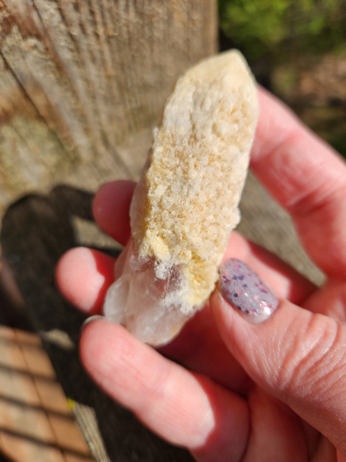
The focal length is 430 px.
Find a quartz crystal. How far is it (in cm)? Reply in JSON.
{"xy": [187, 200], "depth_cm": 9.4}
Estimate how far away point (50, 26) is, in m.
0.101
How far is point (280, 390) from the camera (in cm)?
9.7
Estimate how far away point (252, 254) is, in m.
0.130
